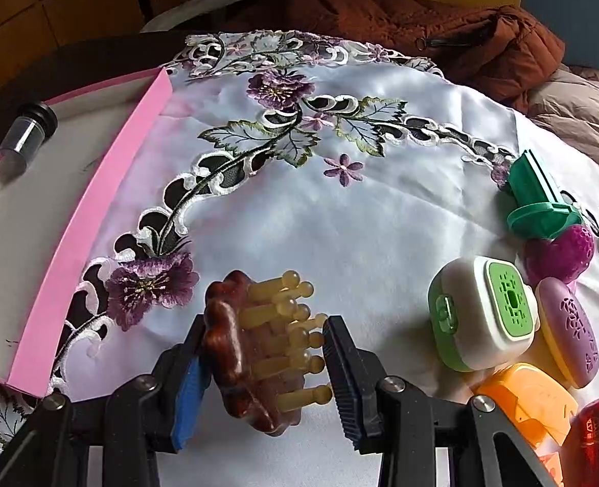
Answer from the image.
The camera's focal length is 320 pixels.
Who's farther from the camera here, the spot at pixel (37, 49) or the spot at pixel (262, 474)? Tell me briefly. I think the spot at pixel (37, 49).
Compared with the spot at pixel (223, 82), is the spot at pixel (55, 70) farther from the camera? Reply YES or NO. YES
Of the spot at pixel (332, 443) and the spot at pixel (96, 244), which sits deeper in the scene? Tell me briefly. That would be the spot at pixel (96, 244).
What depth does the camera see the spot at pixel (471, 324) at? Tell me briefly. That's 10.9 centimetres.
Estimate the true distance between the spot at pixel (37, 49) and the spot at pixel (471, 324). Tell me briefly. About 118.5 centimetres apart.
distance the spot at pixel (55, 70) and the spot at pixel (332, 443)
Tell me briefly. Around 72.4 centimetres, point to point.
